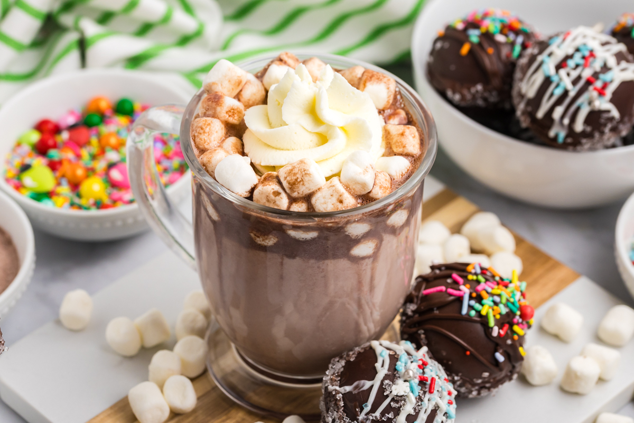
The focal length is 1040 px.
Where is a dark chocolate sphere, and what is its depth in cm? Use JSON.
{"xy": [468, 327], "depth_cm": 40.0}
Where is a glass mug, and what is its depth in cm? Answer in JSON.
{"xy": [287, 252], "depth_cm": 35.6}
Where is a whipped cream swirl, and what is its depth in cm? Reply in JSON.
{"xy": [313, 123], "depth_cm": 36.3}
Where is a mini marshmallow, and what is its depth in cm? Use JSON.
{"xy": [333, 197], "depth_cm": 34.2}
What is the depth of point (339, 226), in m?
0.35
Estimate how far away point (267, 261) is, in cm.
36.2
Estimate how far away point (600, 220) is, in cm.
53.8
